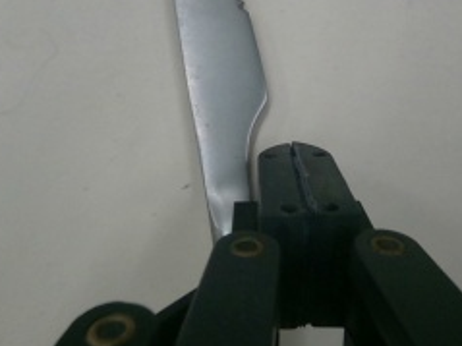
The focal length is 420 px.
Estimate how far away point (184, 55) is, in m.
0.120
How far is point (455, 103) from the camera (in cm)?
12.4
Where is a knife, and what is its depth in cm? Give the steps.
Pixel: (219, 45)
Edge pixels: (186, 78), (260, 66)
Apparent span = sqrt((260 - 186)^2 + (78 - 66)^2) = 75 px
Physical span ≈ 2.1 cm
Depth = focal length * physical span / apparent span = 420 * 2.1 / 75 = 11.8 cm
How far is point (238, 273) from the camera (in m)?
0.063
